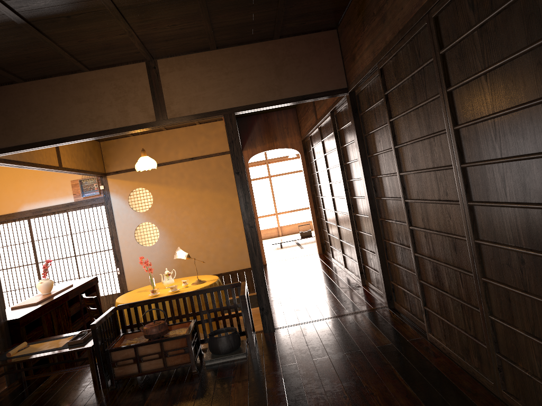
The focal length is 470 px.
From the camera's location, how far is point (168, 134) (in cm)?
807

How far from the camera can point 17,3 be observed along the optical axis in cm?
275

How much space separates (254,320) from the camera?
6338 mm

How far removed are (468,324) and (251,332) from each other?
162cm

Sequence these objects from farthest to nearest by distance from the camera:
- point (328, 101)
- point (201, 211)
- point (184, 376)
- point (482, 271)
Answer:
point (201, 211) → point (328, 101) → point (184, 376) → point (482, 271)

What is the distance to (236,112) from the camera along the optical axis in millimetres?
4229

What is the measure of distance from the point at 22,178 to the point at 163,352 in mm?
5751

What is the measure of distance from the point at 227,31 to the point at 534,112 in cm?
272

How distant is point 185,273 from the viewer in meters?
8.05

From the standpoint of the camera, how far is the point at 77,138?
13.7 feet

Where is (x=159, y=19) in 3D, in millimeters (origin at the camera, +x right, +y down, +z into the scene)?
(-801, -1219, 3359)

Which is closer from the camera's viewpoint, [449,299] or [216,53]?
[449,299]

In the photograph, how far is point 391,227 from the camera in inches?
155

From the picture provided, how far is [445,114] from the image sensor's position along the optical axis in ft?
7.90

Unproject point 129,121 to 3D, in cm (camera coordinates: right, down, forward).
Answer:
(-126, -61, 419)

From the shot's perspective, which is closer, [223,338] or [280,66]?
[223,338]

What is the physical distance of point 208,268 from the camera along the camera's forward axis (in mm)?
8072

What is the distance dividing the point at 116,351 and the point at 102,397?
0.32 metres

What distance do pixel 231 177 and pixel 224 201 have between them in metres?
0.43

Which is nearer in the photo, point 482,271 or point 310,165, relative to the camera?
point 482,271

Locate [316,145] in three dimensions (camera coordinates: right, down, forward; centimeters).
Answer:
(66, -63, 679)

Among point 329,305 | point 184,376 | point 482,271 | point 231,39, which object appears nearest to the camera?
point 482,271

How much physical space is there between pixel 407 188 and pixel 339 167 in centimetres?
227
